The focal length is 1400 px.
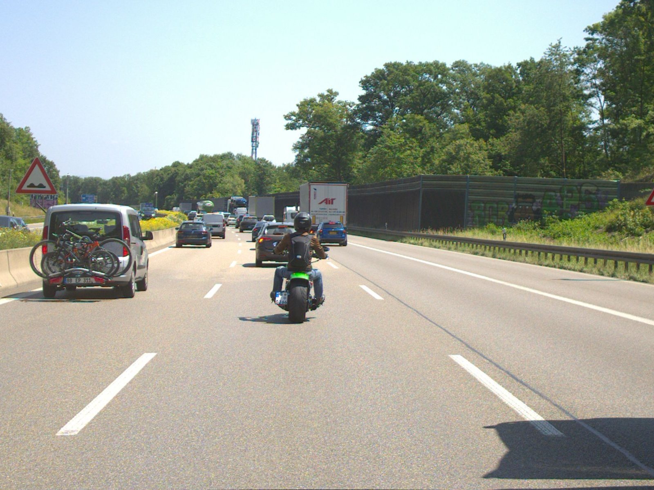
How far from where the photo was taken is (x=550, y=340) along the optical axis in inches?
726

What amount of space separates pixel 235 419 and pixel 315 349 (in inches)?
234

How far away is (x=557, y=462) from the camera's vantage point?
9.06 meters

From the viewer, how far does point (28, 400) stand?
11.8m

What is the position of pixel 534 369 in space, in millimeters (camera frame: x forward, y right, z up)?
(14894, 2202, -1313)

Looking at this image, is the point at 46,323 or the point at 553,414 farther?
the point at 46,323

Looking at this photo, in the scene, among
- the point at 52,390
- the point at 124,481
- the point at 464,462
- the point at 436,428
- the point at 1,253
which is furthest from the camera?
the point at 1,253

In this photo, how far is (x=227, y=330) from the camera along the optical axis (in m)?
19.4

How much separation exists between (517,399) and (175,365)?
13.5 ft

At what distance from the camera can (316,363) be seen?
15.1 meters

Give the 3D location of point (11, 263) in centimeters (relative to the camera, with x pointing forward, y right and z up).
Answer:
(2977, -672, -39)

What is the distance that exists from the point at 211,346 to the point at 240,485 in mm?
8914

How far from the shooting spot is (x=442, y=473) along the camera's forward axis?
335 inches

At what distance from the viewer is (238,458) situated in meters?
9.15

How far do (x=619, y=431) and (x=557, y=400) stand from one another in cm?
187

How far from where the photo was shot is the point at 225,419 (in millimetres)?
10802

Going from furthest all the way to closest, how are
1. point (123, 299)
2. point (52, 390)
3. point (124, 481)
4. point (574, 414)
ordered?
point (123, 299), point (52, 390), point (574, 414), point (124, 481)

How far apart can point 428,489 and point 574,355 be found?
28.4ft

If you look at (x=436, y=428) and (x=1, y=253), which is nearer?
(x=436, y=428)

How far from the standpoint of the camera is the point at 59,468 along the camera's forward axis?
8.62m

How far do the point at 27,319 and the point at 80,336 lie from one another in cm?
342

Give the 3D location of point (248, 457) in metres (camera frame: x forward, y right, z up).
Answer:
(9.06, -0.51, -1.37)

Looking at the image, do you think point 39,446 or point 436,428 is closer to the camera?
point 39,446
